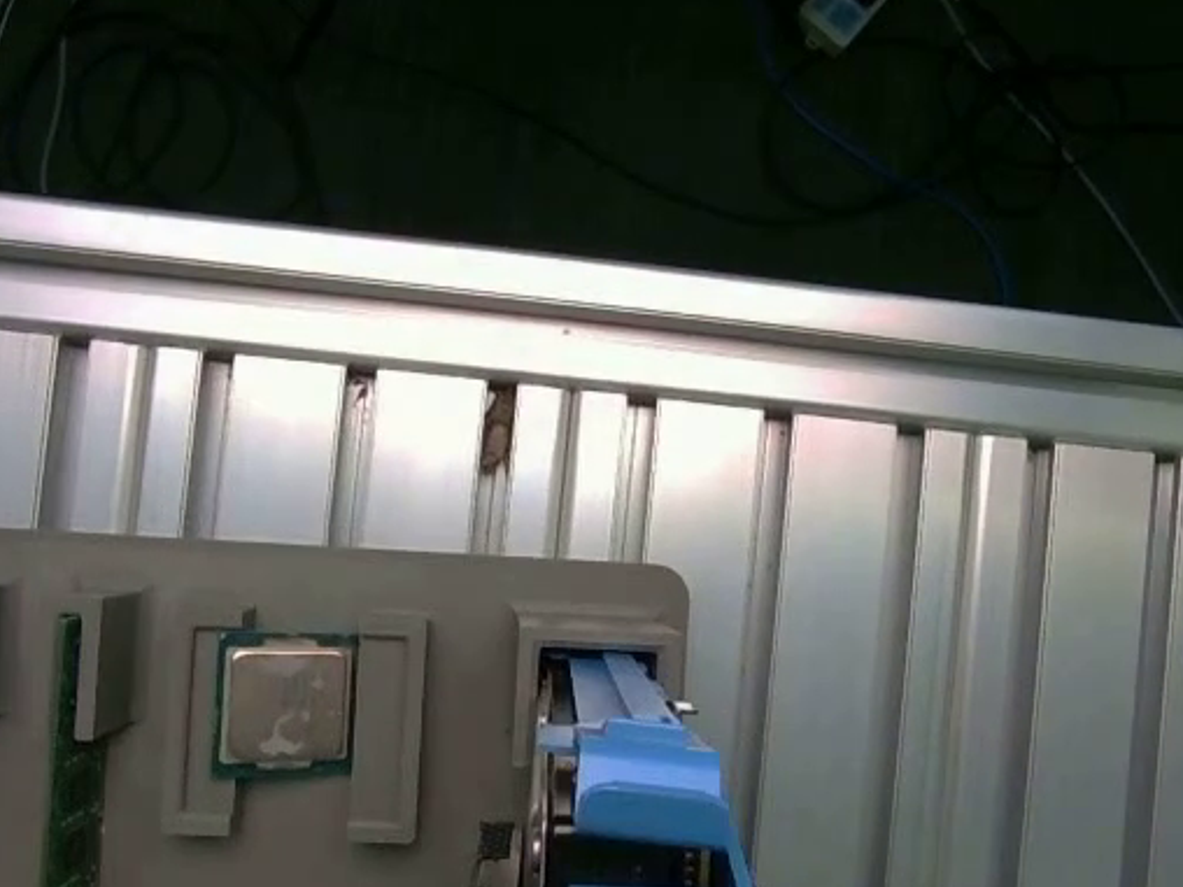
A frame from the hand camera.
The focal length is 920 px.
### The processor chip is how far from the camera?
237 millimetres

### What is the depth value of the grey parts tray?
241 millimetres

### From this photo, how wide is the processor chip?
33 millimetres

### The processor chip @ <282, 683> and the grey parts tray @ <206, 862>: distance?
53 millimetres

